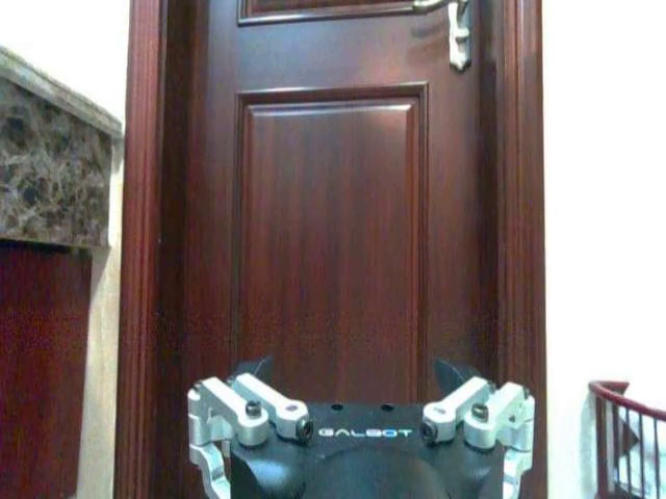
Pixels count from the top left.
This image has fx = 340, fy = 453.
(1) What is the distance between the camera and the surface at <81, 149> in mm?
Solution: 621 mm
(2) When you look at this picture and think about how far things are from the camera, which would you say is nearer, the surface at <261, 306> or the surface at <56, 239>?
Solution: the surface at <56, 239>
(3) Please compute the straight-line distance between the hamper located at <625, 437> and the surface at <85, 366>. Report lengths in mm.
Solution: 972 mm
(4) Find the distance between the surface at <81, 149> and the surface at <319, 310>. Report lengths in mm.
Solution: 513 mm
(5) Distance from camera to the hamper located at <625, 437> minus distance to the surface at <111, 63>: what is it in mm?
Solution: -230 mm
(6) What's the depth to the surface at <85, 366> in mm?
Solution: 697 mm
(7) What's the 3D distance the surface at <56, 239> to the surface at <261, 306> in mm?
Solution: 381 mm
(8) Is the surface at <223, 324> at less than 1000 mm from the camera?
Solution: yes
